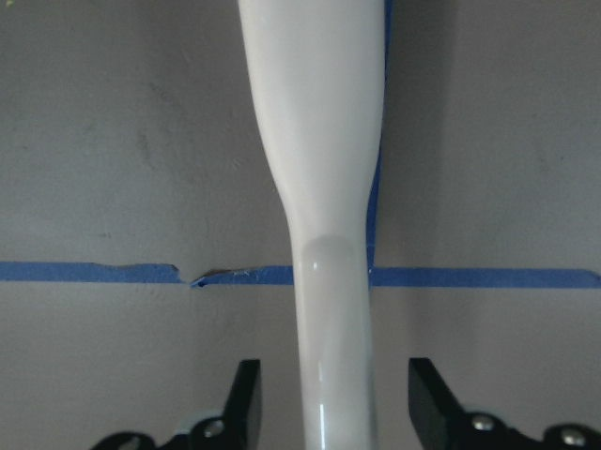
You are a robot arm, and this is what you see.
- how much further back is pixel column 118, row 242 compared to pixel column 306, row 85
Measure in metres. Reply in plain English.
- About 0.076 m further away.
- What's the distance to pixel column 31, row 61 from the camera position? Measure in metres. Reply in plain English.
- Looks like 0.167 m.
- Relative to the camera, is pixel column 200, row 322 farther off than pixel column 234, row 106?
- Yes.
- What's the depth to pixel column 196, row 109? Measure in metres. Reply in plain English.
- Around 0.173 m.
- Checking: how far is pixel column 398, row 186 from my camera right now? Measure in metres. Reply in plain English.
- Roughly 0.184 m.
